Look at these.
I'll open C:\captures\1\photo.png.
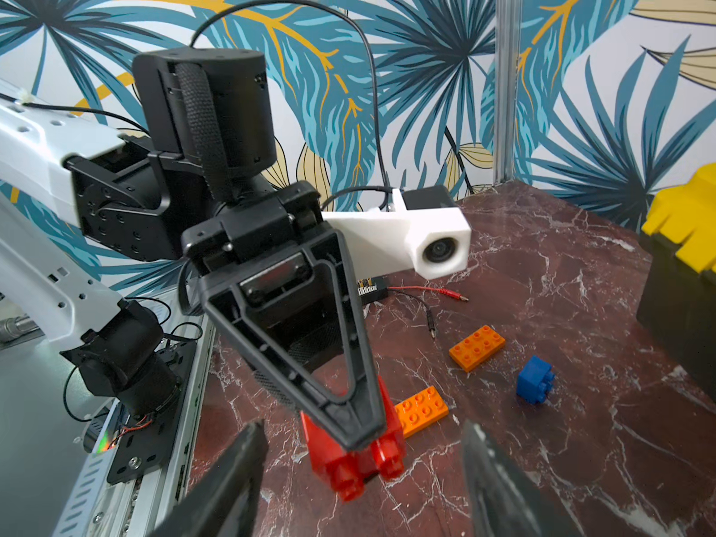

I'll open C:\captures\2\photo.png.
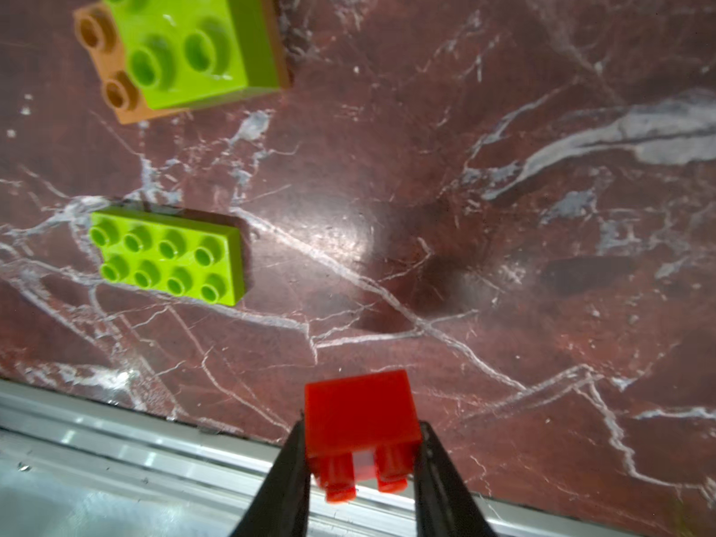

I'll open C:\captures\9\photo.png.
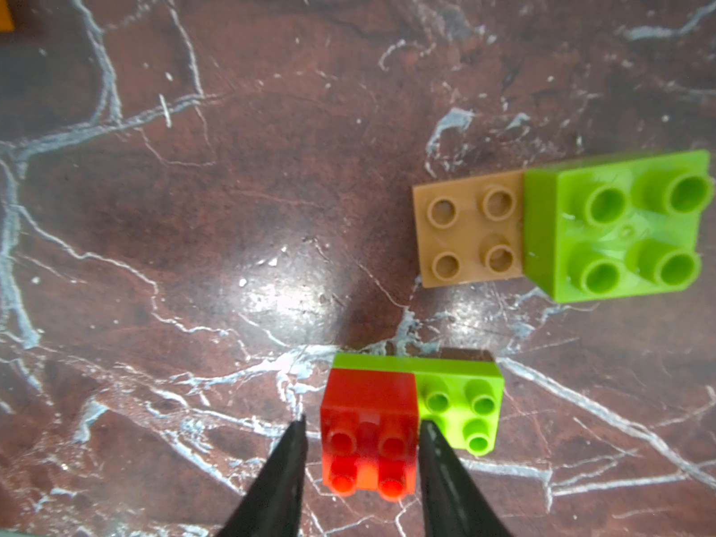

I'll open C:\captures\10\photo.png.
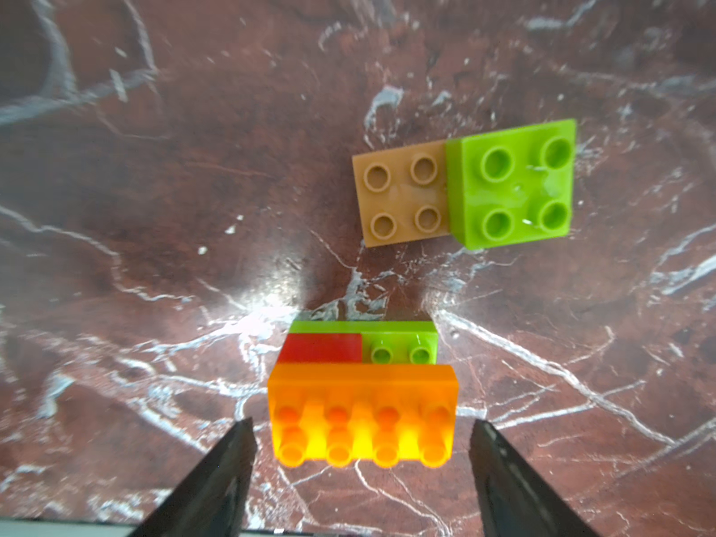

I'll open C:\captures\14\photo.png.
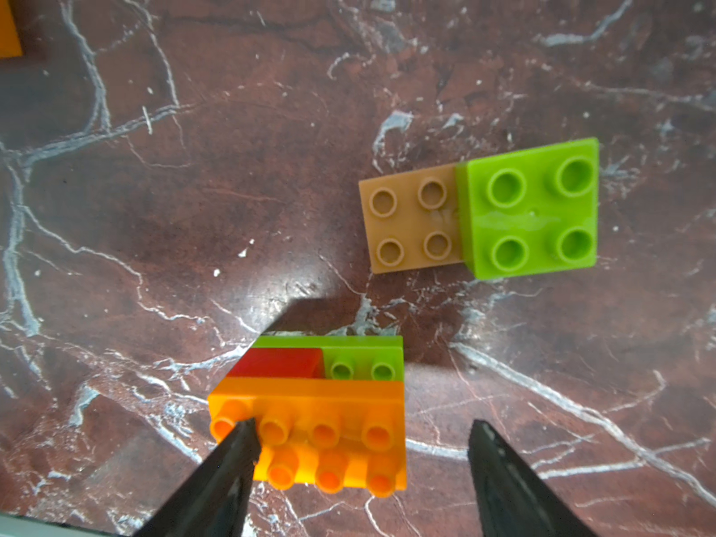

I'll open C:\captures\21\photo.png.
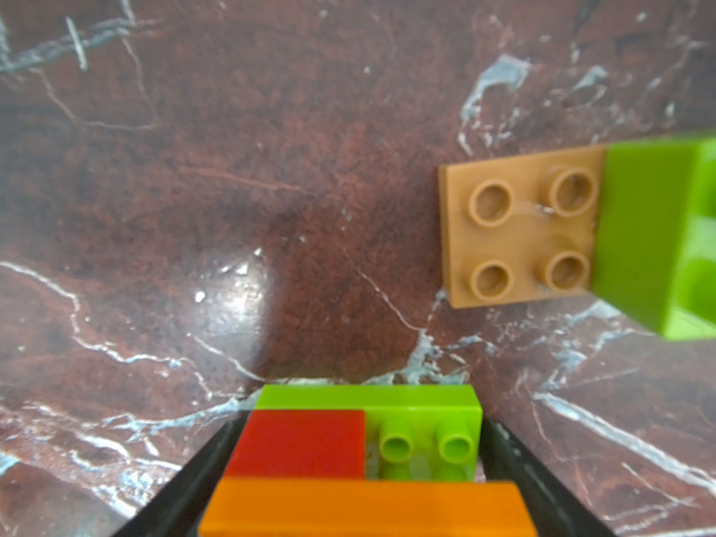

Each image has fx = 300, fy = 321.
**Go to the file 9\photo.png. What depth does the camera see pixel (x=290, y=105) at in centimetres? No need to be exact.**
10

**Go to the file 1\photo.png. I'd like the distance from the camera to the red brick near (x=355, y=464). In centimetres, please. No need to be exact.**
12

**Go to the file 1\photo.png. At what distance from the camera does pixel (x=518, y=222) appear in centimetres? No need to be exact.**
57

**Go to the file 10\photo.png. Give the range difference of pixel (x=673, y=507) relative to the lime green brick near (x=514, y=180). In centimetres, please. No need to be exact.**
8

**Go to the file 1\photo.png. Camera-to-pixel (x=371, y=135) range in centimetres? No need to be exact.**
64

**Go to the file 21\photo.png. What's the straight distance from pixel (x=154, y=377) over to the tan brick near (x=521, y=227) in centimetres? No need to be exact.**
11

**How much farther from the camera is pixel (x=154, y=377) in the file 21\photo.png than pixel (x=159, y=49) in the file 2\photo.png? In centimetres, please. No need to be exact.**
2

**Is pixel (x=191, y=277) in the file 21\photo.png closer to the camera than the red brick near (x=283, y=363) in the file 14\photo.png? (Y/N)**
Y.

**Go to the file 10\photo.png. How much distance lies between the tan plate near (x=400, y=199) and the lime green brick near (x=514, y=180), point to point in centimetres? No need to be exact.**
4

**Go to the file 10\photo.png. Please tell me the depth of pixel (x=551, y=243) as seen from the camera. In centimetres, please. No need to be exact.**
12

